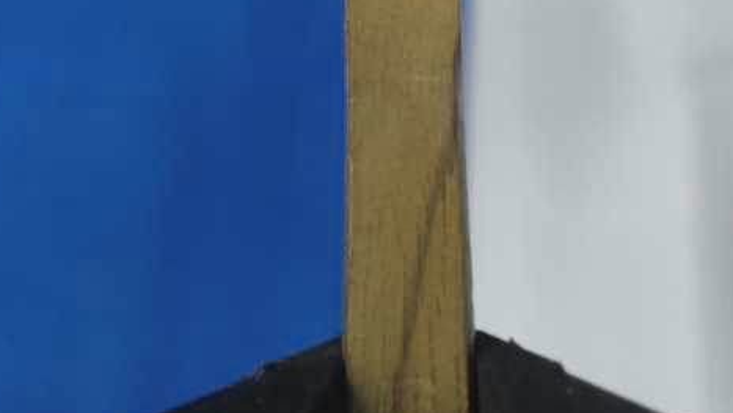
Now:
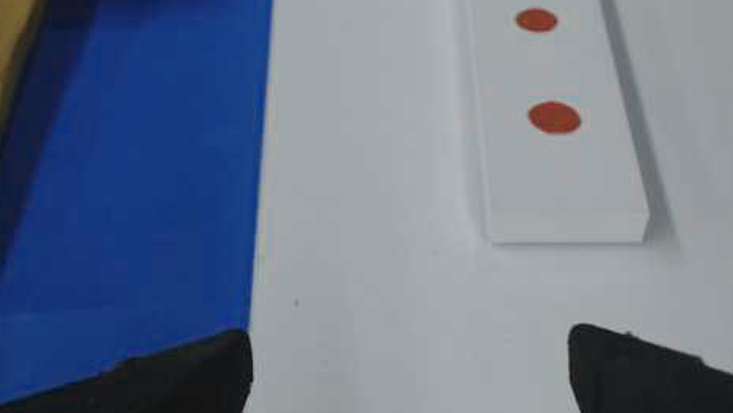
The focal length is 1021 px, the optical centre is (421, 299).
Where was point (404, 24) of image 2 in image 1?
[637, 295]
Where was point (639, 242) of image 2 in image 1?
out of view
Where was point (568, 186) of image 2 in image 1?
out of view
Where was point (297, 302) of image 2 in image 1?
out of view
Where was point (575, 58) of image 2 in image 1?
out of view
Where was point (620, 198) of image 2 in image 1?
out of view
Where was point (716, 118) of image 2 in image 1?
out of view
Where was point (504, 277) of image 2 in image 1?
out of view
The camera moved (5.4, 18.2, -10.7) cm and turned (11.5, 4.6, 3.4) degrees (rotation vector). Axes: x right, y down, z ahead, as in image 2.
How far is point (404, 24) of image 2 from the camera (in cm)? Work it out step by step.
Match in image 1: (637, 295)
Lens distortion: small
With the camera's turn undone = (637, 295) rotated by (-11.5, -4.6, -3.4) degrees = (561, 491)
Shift in y = 491 - 24 = 467 px
Pixels from centre = 491 - 299 = 192 px
Depth = (focal length · move down - pixels from centre · move ahead) / shift = (1021 · 18.2 - 192 · (-10.7)) / 467 = (18582.2 - (-2054.4)) / 467 = 20636.6 / 467 = 44.2 cm
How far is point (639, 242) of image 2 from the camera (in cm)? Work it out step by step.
Match in image 1: out of view, so can't triangulate
Depth ≈ 36.4 cm
